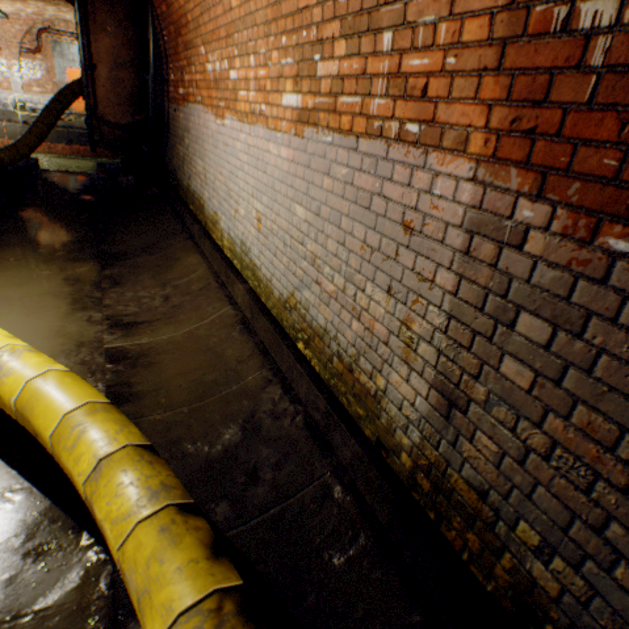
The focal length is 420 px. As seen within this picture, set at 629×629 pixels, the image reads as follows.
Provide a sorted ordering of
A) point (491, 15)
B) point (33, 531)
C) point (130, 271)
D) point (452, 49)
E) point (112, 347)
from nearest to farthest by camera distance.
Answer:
point (491, 15), point (452, 49), point (33, 531), point (112, 347), point (130, 271)

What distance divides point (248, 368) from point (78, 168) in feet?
77.8

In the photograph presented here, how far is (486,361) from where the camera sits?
1679mm

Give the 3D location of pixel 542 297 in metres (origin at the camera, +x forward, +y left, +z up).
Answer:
(1.43, -0.78, 0.05)

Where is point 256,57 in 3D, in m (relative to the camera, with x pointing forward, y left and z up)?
(3.71, 0.49, 2.19)

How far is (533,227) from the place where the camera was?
56.8 inches

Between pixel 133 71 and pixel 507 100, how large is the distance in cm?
807

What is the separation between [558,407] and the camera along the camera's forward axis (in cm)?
140

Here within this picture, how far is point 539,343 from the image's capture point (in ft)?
4.78

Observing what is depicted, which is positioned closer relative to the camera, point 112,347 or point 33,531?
point 33,531

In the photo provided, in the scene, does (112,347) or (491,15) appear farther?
(112,347)

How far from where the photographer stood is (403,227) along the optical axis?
210cm

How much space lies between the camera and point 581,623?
54.1 inches

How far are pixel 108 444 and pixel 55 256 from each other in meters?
5.44

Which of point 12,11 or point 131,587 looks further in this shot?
point 12,11

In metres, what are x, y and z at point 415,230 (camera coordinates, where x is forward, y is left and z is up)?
(2.02, -0.49, 0.40)

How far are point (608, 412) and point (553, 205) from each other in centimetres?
68

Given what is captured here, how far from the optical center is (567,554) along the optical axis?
55.2 inches

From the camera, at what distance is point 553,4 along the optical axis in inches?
51.3

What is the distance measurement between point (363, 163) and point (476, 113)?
84 centimetres

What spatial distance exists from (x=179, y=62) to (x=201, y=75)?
5.54ft

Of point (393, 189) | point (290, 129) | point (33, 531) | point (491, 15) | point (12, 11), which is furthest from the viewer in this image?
point (12, 11)

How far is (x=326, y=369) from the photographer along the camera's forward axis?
304 cm
